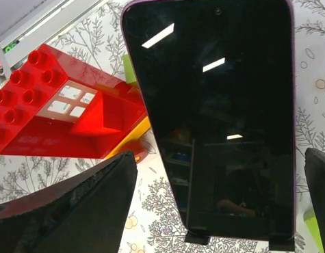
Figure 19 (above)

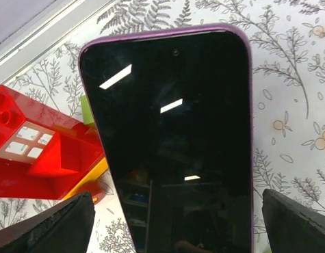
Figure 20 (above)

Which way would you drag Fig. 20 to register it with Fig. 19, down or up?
up

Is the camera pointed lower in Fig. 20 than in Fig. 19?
no

